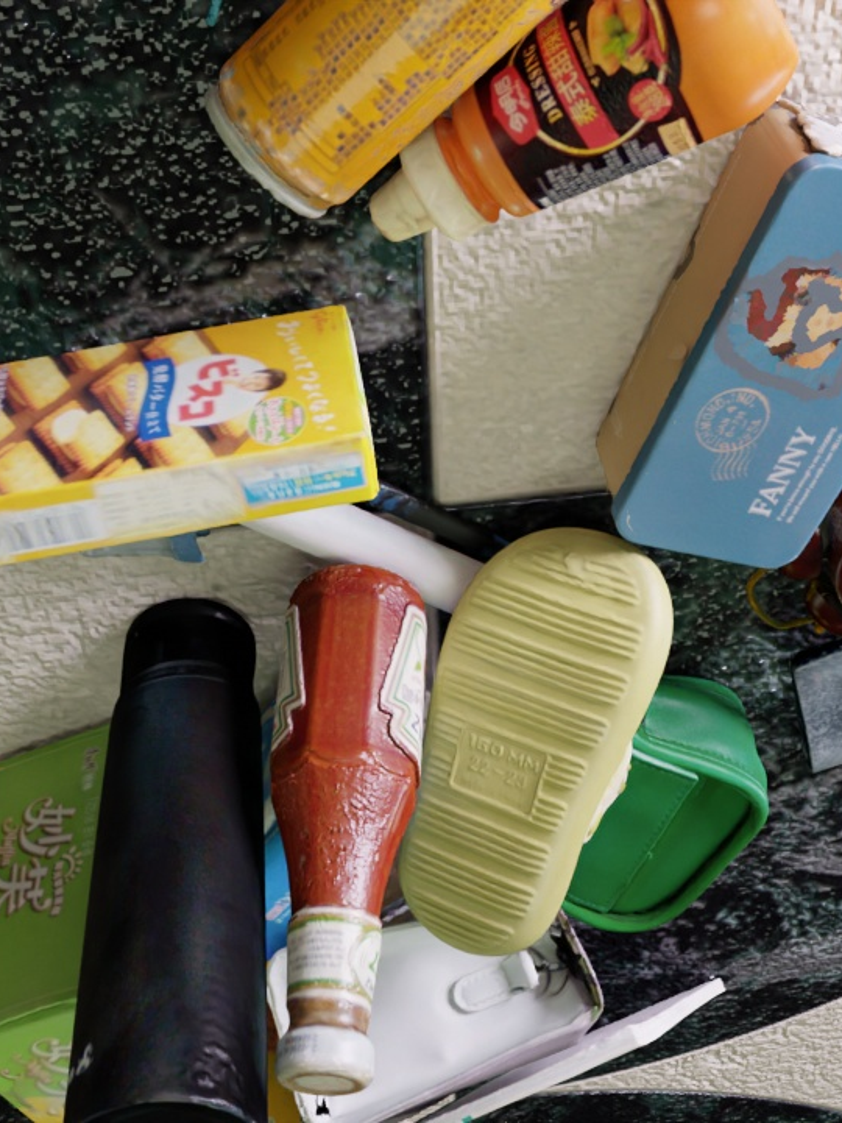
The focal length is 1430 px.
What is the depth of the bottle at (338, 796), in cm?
54.9
